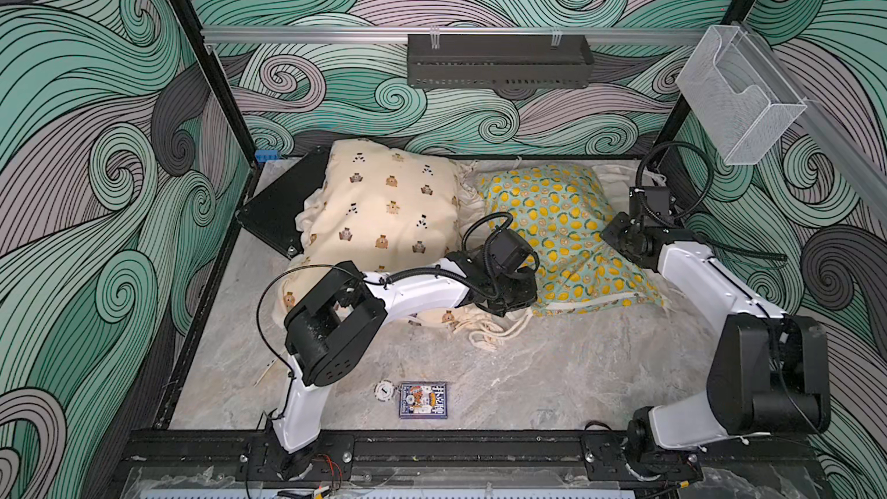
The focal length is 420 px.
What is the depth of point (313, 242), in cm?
90.1
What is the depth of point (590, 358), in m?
0.869
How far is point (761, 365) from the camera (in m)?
0.438
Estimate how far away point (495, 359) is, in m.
0.869
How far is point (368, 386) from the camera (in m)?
0.833
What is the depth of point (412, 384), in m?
0.815
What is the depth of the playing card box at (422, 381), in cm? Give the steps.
Actual size ~ 9.5 cm
Endpoints: (397, 381), (447, 381)
Apparent size = 447 - 397 = 50 px
Distance = focal length * actual size / apparent size = 420 * 9.5 / 50 = 79.8 cm
